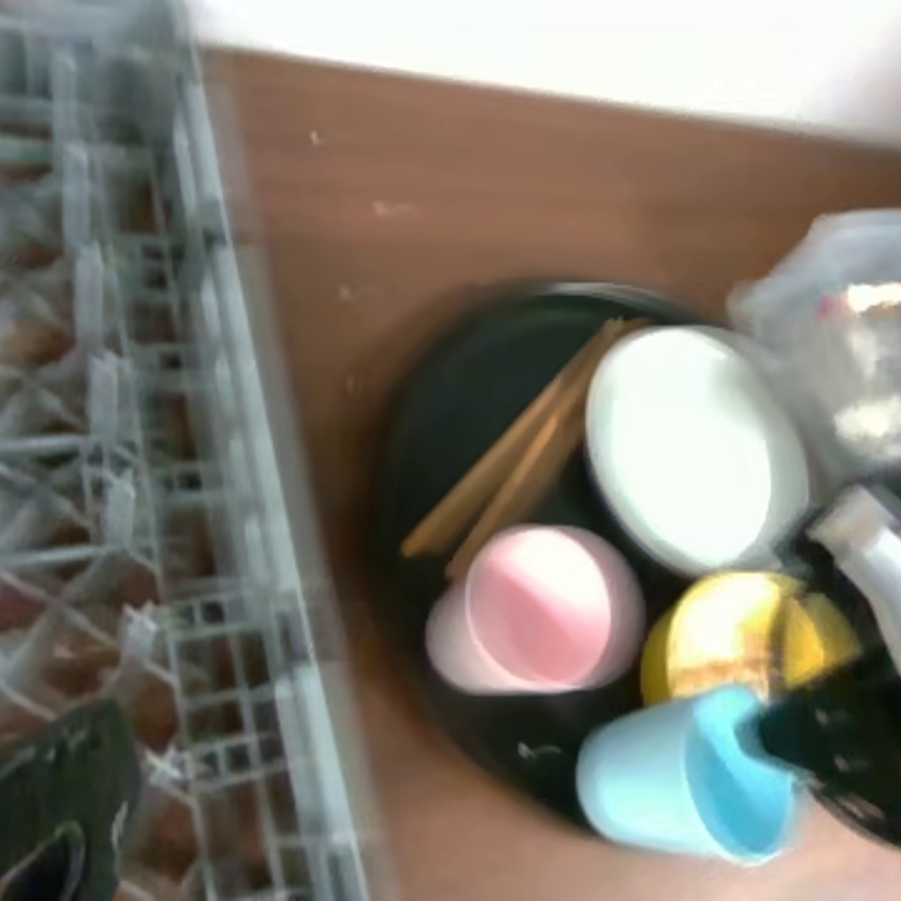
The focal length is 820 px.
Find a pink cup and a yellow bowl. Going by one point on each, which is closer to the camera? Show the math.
Pink cup: pixel (536, 624), depth: about 39.6 cm
Yellow bowl: pixel (747, 621), depth: about 51.3 cm
Compare the depths: 39.6 < 51.3
Closer to the camera: pink cup
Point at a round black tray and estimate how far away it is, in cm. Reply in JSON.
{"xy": [486, 371], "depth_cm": 52.5}
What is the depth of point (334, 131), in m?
0.552
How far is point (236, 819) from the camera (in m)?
0.360
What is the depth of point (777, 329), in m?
0.638
